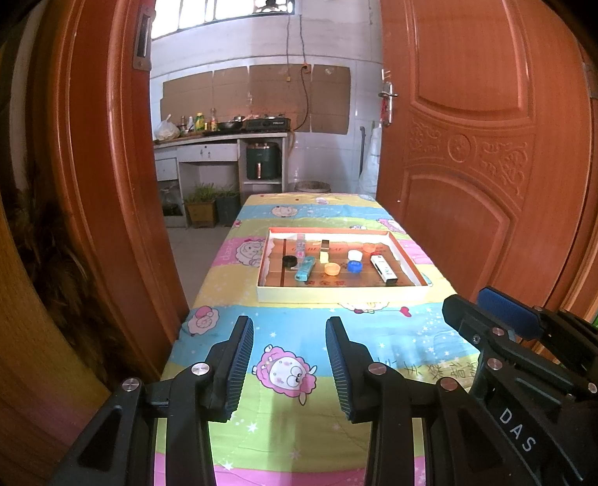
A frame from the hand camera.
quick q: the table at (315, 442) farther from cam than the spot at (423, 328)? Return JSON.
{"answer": false}
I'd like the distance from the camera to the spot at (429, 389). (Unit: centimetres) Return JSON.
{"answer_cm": 6.5}
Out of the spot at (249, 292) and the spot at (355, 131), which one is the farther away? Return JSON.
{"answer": "spot at (355, 131)"}
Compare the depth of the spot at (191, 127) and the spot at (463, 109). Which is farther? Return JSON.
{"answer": "spot at (191, 127)"}
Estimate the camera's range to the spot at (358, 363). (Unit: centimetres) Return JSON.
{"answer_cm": 8.1}
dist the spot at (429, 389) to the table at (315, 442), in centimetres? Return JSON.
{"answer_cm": 19.9}
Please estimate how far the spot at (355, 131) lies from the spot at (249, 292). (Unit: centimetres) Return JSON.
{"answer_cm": 201.7}
